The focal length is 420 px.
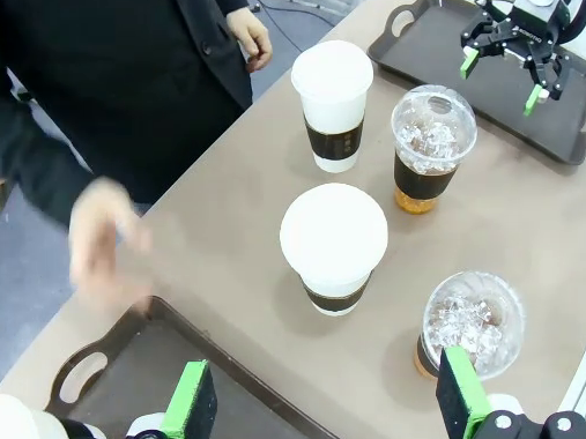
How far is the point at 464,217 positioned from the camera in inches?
20.39

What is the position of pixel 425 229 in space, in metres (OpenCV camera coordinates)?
(0.169, 0.012, 0.516)

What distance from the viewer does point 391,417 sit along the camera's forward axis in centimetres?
41.4

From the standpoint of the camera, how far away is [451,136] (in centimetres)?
39.5

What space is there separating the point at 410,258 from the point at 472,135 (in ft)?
0.567

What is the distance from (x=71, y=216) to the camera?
425mm

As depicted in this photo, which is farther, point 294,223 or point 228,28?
point 228,28

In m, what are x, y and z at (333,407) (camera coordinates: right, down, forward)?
(0.047, 0.204, 0.425)

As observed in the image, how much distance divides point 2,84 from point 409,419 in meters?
0.635

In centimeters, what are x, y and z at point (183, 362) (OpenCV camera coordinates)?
(-12.8, 16.8, 46.1)

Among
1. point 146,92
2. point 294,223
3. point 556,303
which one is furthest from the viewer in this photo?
point 146,92

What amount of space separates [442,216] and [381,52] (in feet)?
1.036

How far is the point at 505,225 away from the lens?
50.7cm

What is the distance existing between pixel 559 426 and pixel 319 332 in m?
0.402

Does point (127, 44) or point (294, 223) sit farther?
point (127, 44)

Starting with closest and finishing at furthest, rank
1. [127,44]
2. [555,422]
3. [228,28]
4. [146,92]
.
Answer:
[555,422]
[127,44]
[146,92]
[228,28]

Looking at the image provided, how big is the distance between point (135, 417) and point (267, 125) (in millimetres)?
446

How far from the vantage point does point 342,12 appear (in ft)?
7.438

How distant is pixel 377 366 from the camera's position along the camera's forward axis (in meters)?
0.442

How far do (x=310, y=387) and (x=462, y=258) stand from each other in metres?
0.243

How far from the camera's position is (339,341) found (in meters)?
0.461

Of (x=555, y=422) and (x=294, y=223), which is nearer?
(x=555, y=422)

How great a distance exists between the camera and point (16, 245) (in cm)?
164.3
